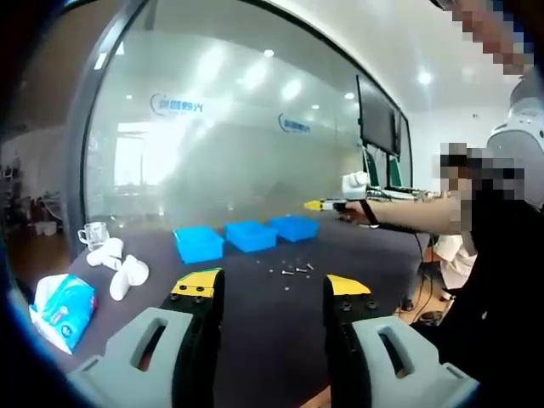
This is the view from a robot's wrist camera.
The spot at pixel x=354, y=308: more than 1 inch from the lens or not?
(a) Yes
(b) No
a
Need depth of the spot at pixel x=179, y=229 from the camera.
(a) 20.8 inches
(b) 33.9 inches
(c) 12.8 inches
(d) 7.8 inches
a
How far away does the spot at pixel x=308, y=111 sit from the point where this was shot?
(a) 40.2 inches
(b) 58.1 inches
a
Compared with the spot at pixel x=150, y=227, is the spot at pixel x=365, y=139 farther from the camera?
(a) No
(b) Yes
b
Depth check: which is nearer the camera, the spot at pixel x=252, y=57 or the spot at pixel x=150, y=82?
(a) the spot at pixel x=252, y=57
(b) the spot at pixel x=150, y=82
b
